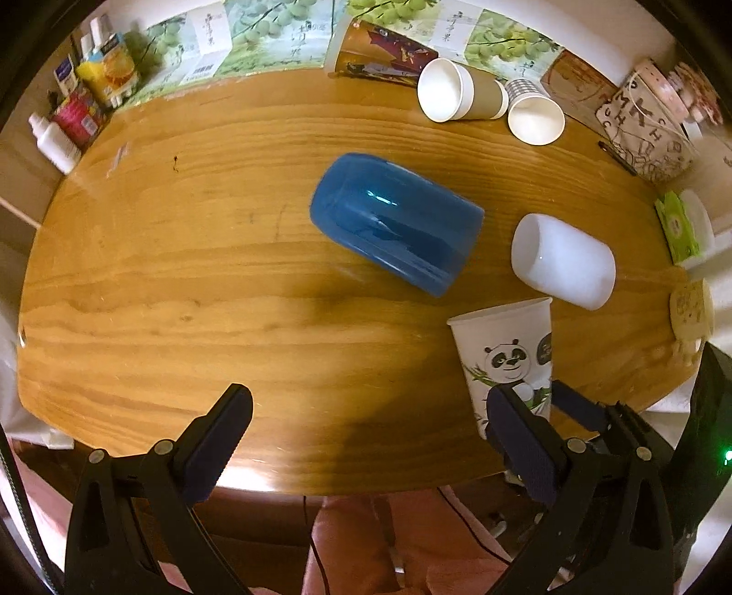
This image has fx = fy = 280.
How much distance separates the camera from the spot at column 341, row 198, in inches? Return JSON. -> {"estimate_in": 6.1}
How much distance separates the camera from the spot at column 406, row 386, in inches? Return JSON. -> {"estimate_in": 7.4}
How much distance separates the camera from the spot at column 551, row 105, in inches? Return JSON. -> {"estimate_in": 7.8}
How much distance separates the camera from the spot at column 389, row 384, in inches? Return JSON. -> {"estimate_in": 7.4}
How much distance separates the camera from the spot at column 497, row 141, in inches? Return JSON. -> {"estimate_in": 9.8}
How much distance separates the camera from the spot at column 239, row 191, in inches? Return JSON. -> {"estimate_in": 8.0}
